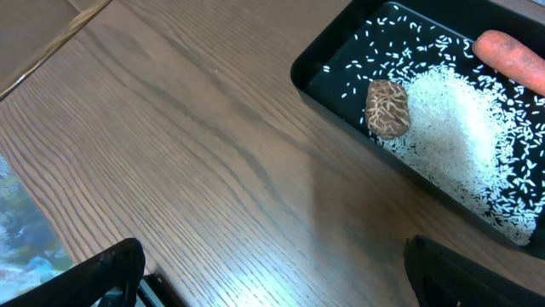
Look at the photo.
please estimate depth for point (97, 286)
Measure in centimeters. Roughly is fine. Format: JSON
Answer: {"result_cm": 7}
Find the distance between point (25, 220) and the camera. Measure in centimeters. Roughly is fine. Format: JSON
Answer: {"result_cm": 33}
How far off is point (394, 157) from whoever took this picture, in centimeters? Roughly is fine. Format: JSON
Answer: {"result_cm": 26}
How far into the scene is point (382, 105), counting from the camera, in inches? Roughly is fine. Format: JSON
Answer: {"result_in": 11}
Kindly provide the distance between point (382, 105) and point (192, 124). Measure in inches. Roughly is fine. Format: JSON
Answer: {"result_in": 8}
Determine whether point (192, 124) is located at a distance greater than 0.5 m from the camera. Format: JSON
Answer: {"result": false}
